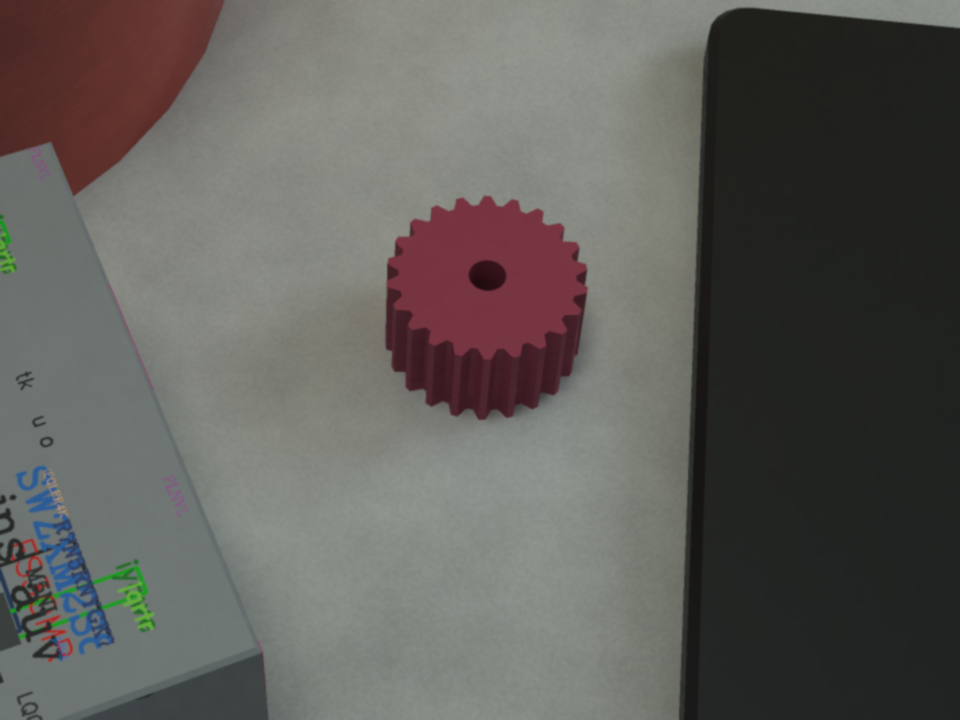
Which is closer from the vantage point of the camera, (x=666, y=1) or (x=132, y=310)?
(x=132, y=310)

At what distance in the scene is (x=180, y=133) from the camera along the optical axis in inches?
17.21

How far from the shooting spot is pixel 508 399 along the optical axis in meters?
0.397

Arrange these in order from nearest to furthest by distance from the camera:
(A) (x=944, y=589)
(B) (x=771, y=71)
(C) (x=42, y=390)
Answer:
(C) (x=42, y=390), (A) (x=944, y=589), (B) (x=771, y=71)

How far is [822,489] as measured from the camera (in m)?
0.383

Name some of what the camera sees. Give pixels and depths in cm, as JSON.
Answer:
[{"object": "gear", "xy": [484, 307], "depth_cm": 39.1}]

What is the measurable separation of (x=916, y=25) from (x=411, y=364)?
0.136m

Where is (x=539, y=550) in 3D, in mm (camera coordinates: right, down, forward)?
(11, 35, 387)

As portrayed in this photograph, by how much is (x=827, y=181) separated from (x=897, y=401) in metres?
0.052

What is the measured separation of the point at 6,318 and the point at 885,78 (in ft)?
0.645

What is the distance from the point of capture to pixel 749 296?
1.332 ft

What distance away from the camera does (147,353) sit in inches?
16.01

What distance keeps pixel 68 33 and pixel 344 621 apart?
11.9cm

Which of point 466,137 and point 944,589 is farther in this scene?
point 466,137

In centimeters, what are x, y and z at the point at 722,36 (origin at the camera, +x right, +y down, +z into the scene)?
(5.1, -6.7, 44.3)

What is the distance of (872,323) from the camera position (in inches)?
15.90

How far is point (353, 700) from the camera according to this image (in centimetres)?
36.9

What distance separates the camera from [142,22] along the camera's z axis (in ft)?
1.348
